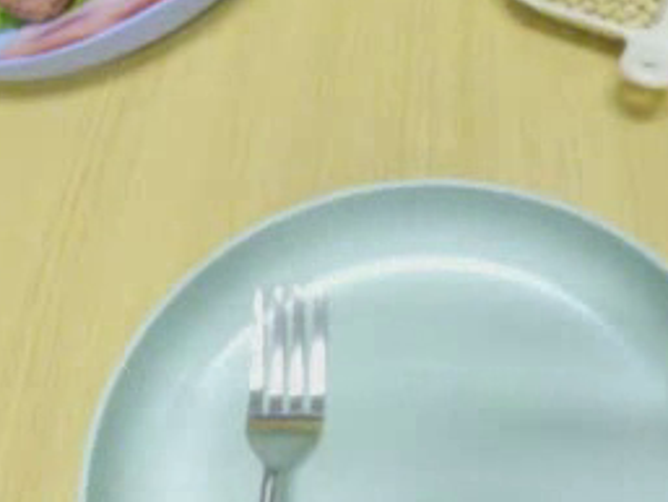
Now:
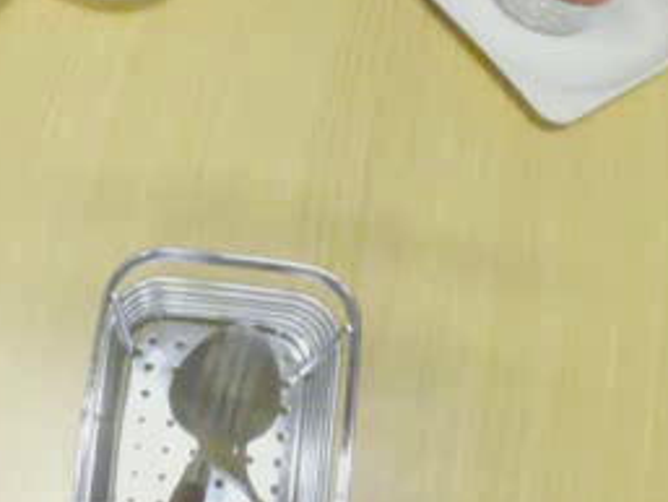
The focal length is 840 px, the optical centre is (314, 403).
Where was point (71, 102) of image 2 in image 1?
out of view
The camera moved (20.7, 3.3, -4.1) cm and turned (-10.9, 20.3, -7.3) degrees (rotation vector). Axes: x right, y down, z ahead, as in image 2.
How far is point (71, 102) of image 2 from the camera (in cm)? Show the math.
Same point in image 1: out of view, so can't triangulate
Depth ≈ 33.7 cm
